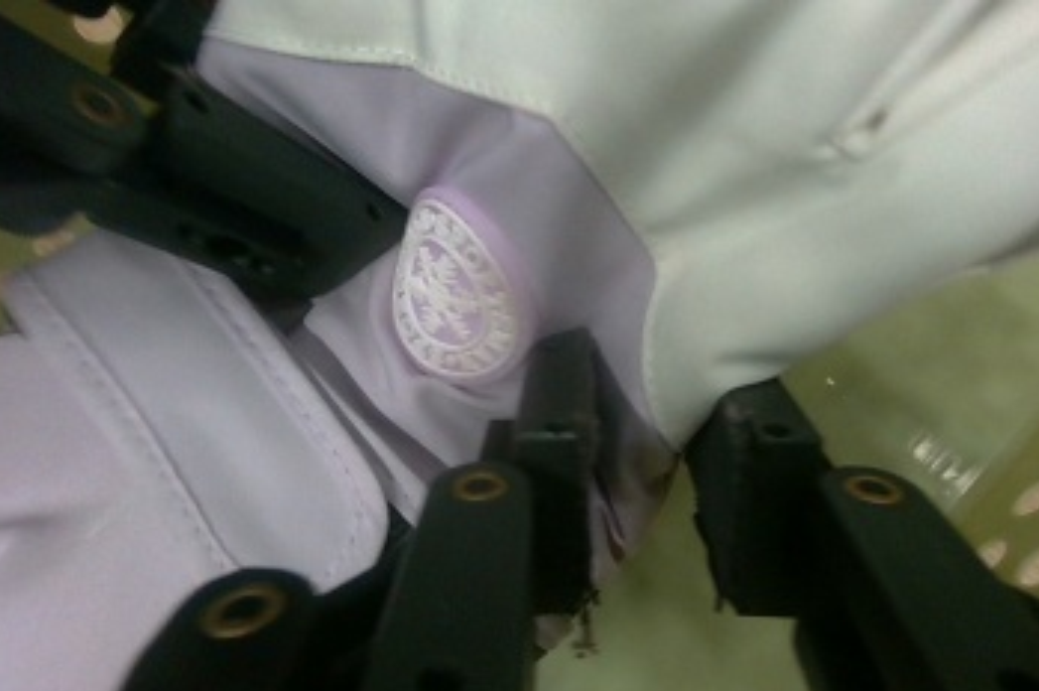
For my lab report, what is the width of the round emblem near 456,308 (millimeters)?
I'd estimate 16 mm.
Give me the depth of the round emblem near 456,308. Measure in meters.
Around 0.087 m.
